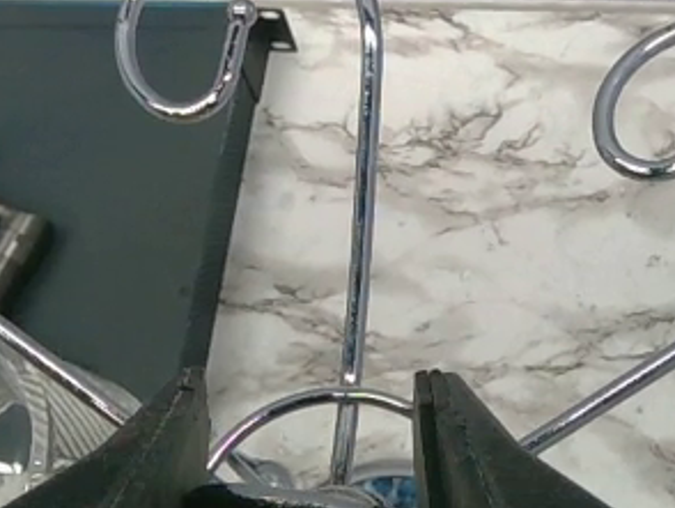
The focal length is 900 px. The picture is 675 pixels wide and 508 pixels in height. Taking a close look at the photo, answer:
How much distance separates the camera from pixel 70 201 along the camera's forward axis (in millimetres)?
521

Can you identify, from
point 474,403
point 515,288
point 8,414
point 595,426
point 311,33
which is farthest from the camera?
point 311,33

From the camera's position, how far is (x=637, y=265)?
1.628 ft

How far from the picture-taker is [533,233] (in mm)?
514

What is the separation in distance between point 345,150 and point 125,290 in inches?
6.26

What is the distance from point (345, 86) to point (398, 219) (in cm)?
10.0

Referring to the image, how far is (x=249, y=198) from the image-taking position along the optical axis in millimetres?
553

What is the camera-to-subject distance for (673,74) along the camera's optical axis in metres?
0.538

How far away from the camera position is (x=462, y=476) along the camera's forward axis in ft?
0.321

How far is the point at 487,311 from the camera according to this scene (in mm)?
501

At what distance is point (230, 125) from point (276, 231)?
0.222 feet

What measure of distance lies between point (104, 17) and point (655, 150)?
346 millimetres

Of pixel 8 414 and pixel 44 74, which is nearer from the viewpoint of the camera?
pixel 8 414

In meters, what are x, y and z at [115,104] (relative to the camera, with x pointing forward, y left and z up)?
(0.542, 0.132, 0.089)

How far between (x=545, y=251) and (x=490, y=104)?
102 millimetres

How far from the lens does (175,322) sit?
481 millimetres

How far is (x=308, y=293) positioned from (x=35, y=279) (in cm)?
15.3

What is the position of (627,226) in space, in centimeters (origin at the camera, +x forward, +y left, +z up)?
(50.6, -16.5, 1.6)

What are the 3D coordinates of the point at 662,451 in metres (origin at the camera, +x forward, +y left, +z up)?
(0.456, -0.168, -0.102)

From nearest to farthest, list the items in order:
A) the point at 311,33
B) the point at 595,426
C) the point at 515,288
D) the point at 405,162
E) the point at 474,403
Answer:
1. the point at 474,403
2. the point at 595,426
3. the point at 515,288
4. the point at 405,162
5. the point at 311,33

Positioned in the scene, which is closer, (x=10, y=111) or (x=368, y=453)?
(x=368, y=453)

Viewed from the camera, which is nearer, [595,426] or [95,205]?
[595,426]

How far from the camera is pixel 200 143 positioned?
0.522 m
